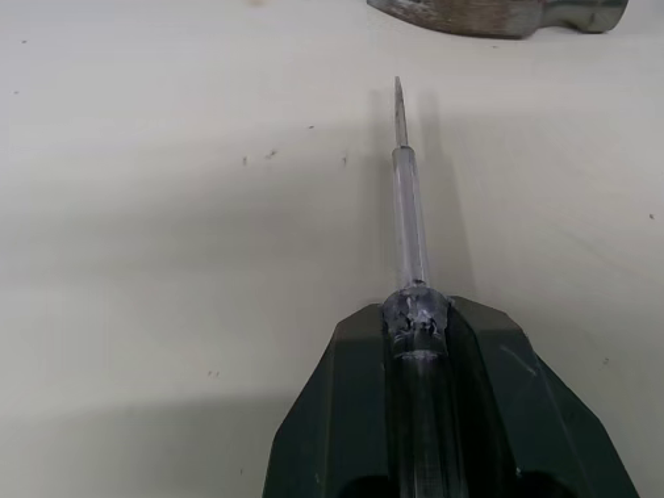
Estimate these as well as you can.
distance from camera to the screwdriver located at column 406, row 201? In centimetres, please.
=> 11.0 cm.
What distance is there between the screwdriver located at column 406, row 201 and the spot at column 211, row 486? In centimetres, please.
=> 6.6 cm.
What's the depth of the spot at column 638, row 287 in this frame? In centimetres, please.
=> 10.0 cm.
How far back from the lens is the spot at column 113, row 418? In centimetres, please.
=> 9.4 cm.
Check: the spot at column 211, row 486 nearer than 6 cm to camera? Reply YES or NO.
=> NO.
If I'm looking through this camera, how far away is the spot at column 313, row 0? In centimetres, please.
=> 16.1 cm.
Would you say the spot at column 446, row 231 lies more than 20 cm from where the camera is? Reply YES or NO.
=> NO.
